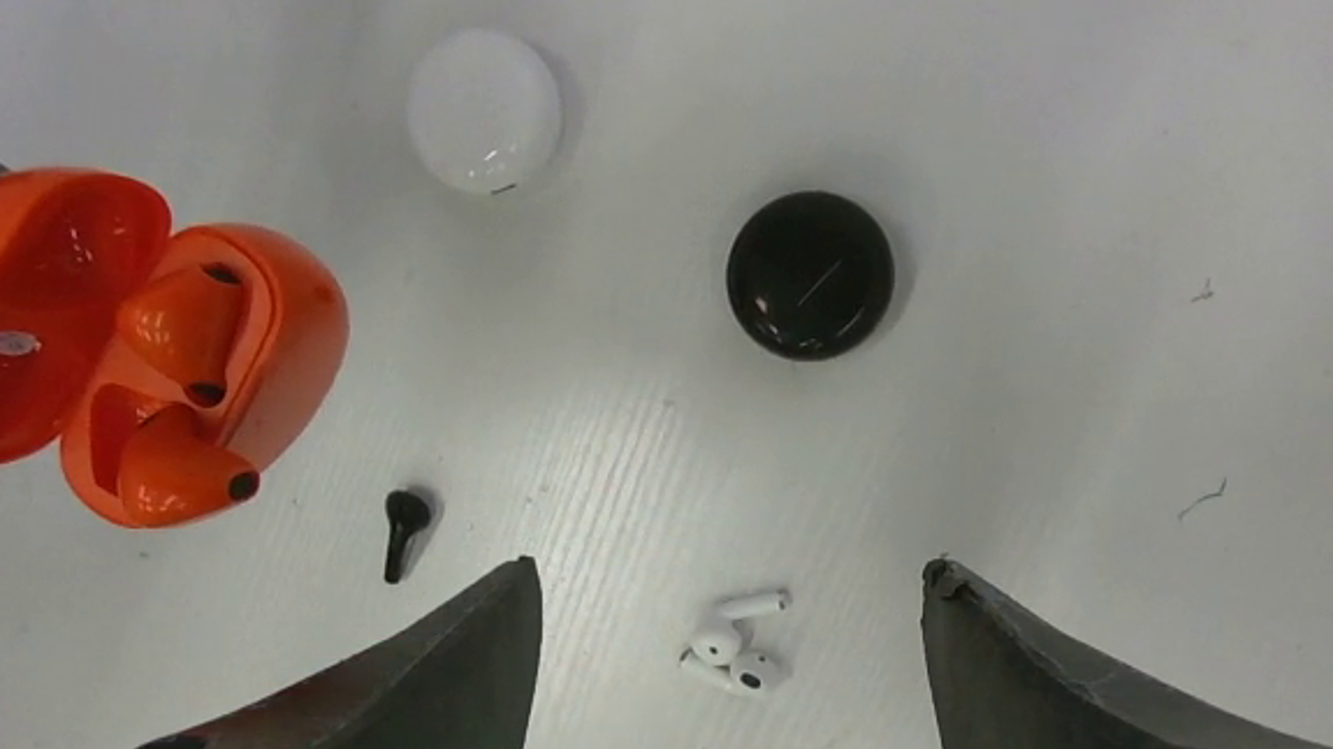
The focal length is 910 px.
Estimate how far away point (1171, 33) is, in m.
0.253
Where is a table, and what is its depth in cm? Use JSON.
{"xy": [1162, 105], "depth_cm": 25.5}
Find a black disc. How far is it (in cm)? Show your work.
Pixel: (812, 274)
Edges: (750, 335), (870, 215)
Apparent size = √((870 − 750)² + (335 − 215)²) = 170 px
True size ≈ 4.8 cm
Distance = focal length × true size ÷ apparent size = 910 × 4.8 ÷ 170 = 25.7 cm
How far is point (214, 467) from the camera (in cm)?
12.0
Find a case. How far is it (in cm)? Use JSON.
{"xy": [221, 348], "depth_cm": 12.1}
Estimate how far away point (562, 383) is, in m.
0.294
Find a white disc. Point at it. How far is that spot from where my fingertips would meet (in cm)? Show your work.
Where the fingertips would meet: at (730, 578), depth ≈ 14.9 cm
White disc: at (485, 112), depth ≈ 27.4 cm
Ahead = object depth − fingertip depth = 27.4 − 14.9 = 12.5 cm
Right of the fingertips ≈ -7.6 cm
Down from the fingertips ≈ -12.7 cm
Distance = √(ahead² + right² + down²) = √(12.5² + (-7.6)² + (-12.7)²) = 19.4 cm
